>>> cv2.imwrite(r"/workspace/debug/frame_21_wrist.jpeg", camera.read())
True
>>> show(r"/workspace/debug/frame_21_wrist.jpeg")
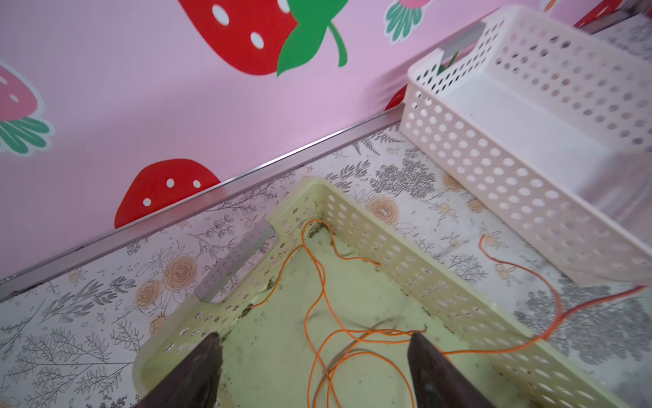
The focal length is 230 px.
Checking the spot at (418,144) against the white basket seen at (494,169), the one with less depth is the white basket seen at (494,169).
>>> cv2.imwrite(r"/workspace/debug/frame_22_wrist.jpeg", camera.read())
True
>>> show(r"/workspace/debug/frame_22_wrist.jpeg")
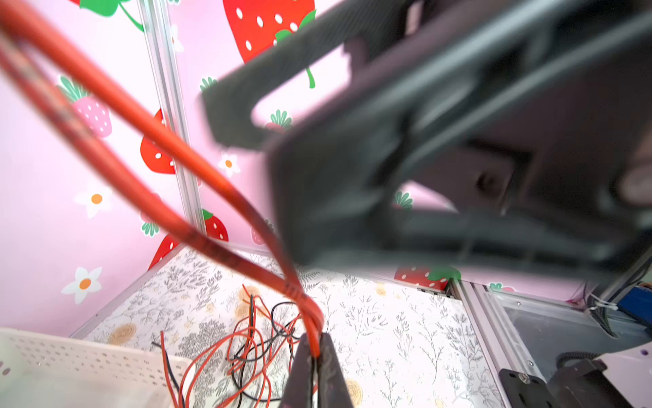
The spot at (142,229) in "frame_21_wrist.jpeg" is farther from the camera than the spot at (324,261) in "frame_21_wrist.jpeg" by 4.4 centimetres.
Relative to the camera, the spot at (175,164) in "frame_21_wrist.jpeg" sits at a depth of 28.9 centimetres.
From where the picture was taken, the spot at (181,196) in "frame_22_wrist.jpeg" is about 61.5 centimetres away.
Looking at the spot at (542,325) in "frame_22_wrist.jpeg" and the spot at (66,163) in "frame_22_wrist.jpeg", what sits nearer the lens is the spot at (66,163) in "frame_22_wrist.jpeg".
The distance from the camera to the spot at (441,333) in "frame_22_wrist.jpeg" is 45.4 centimetres.
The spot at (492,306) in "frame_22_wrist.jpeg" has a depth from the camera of 51.7 centimetres.
